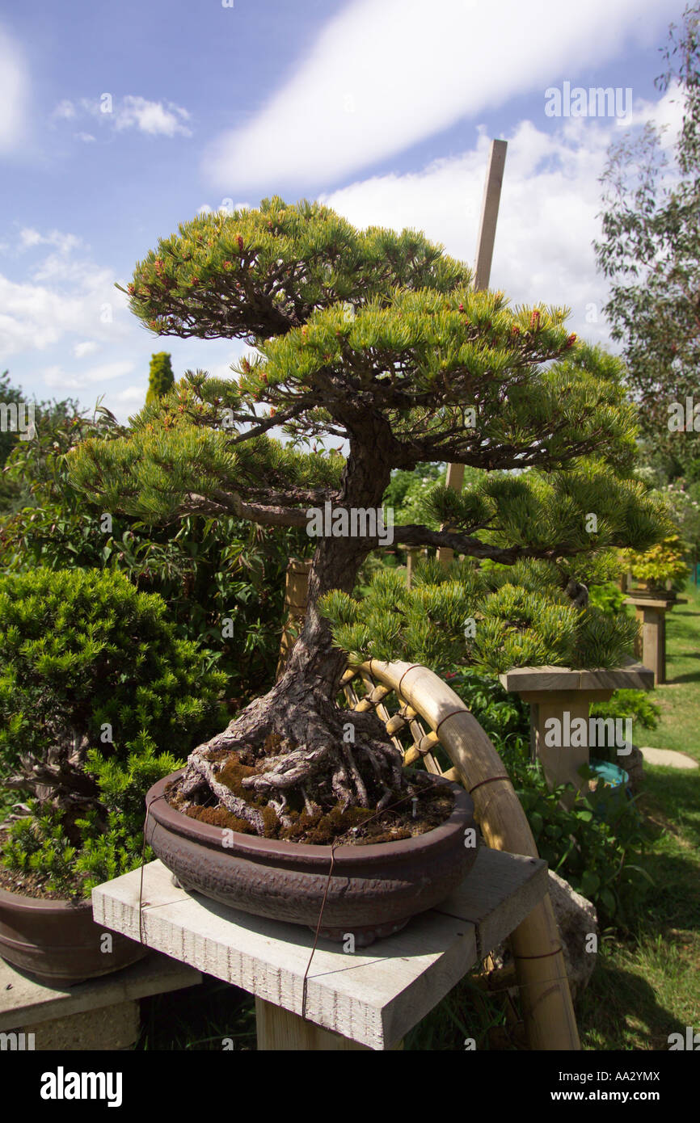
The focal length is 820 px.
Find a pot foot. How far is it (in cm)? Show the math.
Position in the image: (362, 932)
Endpoints: (311, 931), (405, 927)
Size in pixels = sqrt((405 - 311)^2 + (931 - 927)^2) = 94 px
True size: about 11.9 cm
Distance = focal length * true size / size in pixels = 820 * 11.9 / 94 = 103.8 cm
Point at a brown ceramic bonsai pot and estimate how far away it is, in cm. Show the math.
Position in the image: (305, 869)
Endpoints: (158, 855), (461, 881)
Size in pixels = sqrt((461 - 158)^2 + (881 - 855)^2) = 304 px
True size: about 38.6 cm
Distance = focal length * true size / size in pixels = 820 * 38.6 / 304 = 104.1 cm
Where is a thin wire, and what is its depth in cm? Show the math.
Position in the image: (141, 867)
Endpoints: (140, 942), (154, 795)
Size in pixels = sqrt((154 - 140)^2 + (942 - 795)^2) = 148 px
True size: about 21.3 cm
Distance = focal length * true size / size in pixels = 820 * 21.3 / 148 = 118.0 cm
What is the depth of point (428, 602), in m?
1.077
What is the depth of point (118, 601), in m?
1.656
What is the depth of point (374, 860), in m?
1.011
